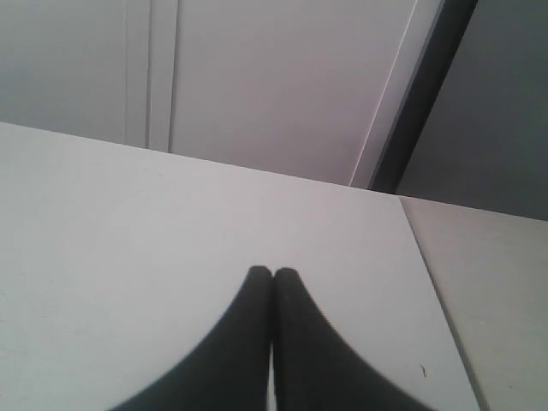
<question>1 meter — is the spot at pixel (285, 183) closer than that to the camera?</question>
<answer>yes</answer>
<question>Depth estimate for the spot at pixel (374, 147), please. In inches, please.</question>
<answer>~40.9 inches</answer>
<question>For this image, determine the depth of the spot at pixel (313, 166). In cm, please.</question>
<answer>~108.3 centimeters</answer>
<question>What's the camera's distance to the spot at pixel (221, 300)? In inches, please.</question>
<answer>~19.5 inches</answer>
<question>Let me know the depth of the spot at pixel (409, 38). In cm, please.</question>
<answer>~90.2 centimeters</answer>
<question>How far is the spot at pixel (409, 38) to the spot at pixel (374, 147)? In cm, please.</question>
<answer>~25.9 centimeters</answer>
